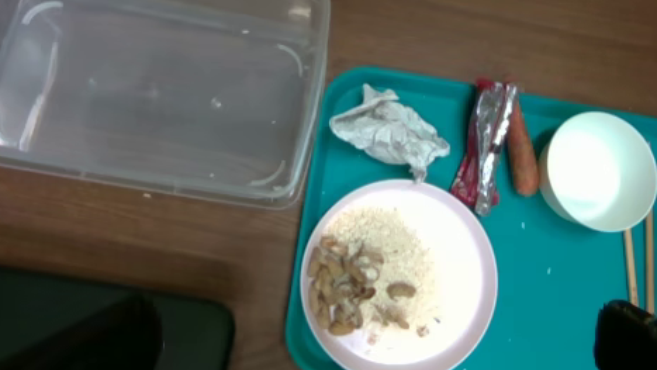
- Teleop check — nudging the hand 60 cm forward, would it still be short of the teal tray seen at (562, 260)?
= no
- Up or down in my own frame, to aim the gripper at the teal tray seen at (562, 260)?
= down
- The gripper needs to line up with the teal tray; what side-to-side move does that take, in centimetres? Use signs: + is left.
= -18.9
